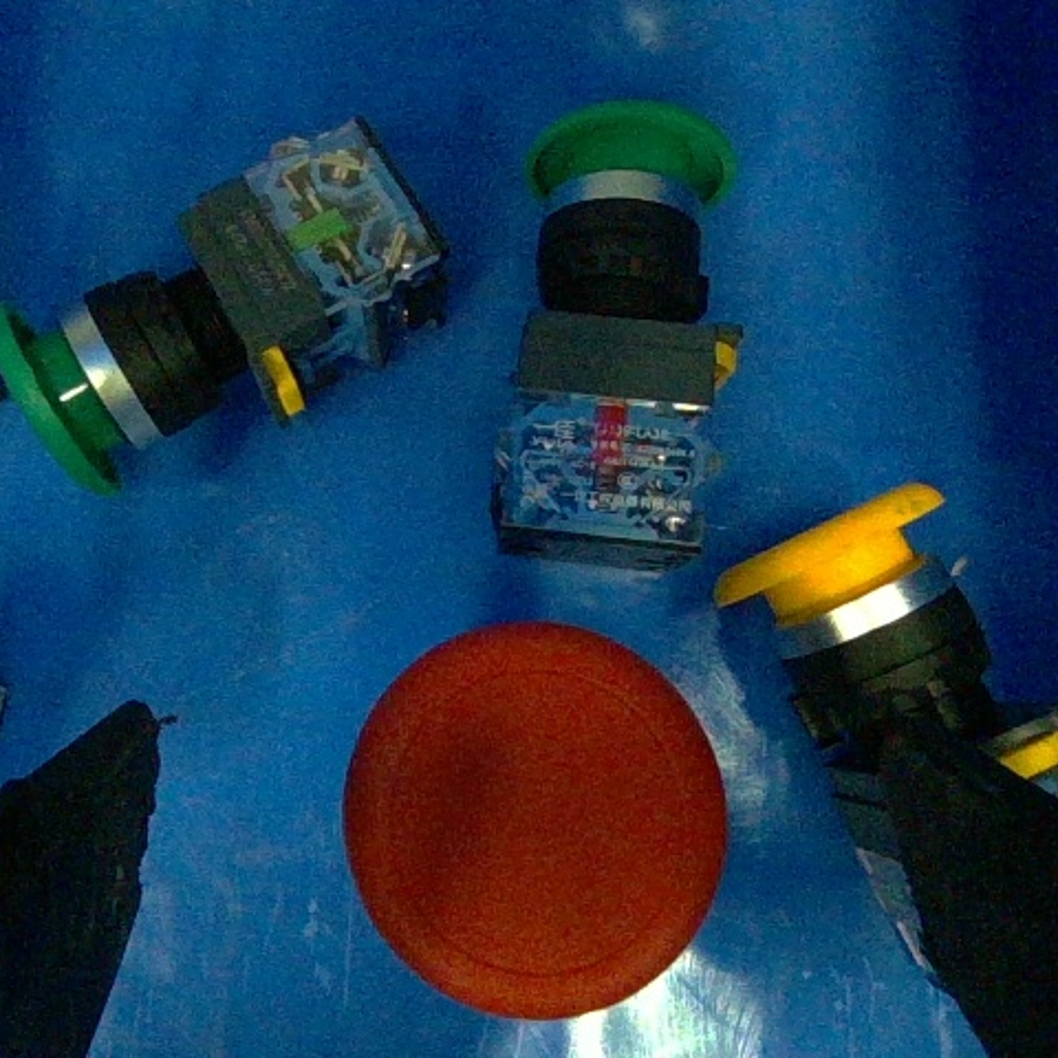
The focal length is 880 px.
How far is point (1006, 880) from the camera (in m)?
0.080
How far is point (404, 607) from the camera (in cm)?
17.0
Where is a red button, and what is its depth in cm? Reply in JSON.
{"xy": [541, 827], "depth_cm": 8.7}
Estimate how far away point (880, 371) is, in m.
0.175
